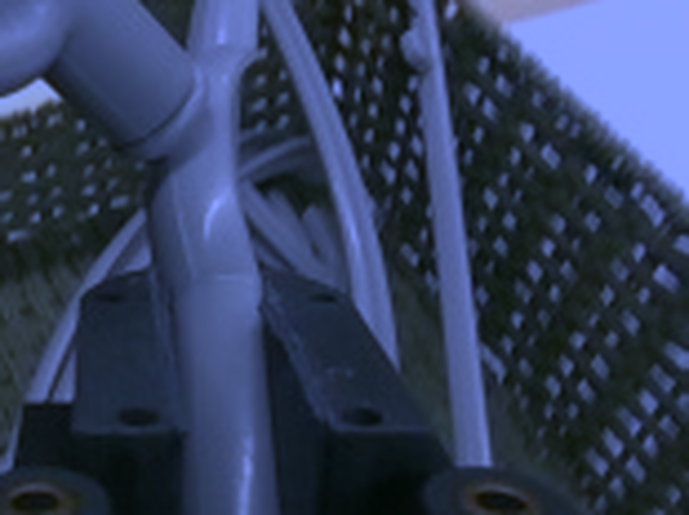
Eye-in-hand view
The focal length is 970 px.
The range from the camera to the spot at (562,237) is 30.8 cm.
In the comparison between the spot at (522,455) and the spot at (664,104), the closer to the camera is the spot at (522,455).
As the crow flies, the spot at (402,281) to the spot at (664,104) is 18.0 cm.
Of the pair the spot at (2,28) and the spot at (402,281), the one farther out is the spot at (402,281).
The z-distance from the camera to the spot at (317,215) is 39.6 cm.
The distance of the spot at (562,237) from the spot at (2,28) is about 24.7 cm.
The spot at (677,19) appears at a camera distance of 53.6 cm.
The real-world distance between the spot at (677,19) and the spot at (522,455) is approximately 28.7 cm.
